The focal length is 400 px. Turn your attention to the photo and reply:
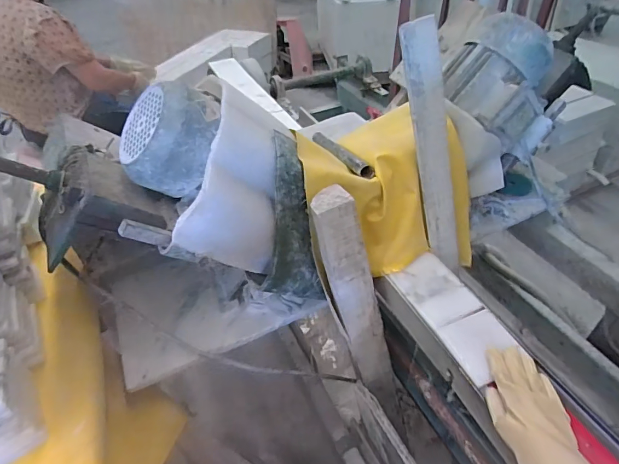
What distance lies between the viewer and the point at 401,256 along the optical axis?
2.374 feet

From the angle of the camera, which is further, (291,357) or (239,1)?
(239,1)

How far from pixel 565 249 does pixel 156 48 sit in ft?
8.352

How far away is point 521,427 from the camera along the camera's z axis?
0.473 metres

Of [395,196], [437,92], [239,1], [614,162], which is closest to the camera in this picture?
[437,92]

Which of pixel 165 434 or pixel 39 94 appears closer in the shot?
pixel 165 434

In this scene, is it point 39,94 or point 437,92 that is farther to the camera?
point 39,94

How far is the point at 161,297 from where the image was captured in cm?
85.1

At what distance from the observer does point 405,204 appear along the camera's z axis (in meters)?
0.690

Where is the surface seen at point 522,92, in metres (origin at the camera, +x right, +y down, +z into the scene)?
(0.360, -0.236, 0.671)

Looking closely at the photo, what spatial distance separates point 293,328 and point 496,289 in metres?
0.801

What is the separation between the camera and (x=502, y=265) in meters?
1.429

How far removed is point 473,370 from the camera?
59.4cm

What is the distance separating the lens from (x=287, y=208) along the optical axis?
61.8cm

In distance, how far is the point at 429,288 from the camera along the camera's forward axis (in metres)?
0.693

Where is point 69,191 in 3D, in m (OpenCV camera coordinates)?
(-0.319, -0.054, 0.530)

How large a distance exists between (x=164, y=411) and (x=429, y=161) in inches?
25.35

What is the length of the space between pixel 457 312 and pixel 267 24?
215.6 cm

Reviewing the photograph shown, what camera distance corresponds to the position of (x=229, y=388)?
1348 millimetres

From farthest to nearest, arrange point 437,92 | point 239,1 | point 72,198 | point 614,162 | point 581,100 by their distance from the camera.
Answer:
point 239,1
point 614,162
point 581,100
point 437,92
point 72,198

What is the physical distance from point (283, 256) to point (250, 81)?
3.091 feet

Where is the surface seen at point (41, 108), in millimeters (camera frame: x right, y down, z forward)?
(-910, -421, 1347)

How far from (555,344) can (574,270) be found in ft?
1.200
